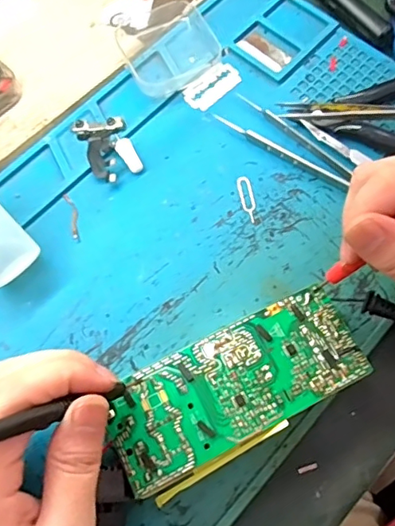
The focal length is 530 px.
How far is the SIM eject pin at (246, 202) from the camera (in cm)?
33.7
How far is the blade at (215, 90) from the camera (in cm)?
37.0
